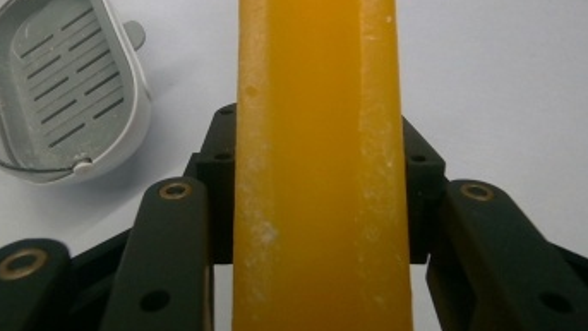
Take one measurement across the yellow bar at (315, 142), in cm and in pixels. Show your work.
Real span ≈ 3.4 cm
Edge pixels: (237, 142), (402, 142)
Span in the image = 402 − 237 = 165 px
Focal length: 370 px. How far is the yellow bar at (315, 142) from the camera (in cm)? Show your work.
Depth = focal length × real span ÷ span in the image = 370 × 3.4 ÷ 165 = 7.6 cm
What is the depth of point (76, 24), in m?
0.22
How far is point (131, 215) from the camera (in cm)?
22.4
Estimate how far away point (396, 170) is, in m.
0.07
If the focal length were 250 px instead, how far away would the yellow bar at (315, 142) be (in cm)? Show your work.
Depth = focal length × real span ÷ span in the image = 250 × 3.4 ÷ 165 = 5.2 cm
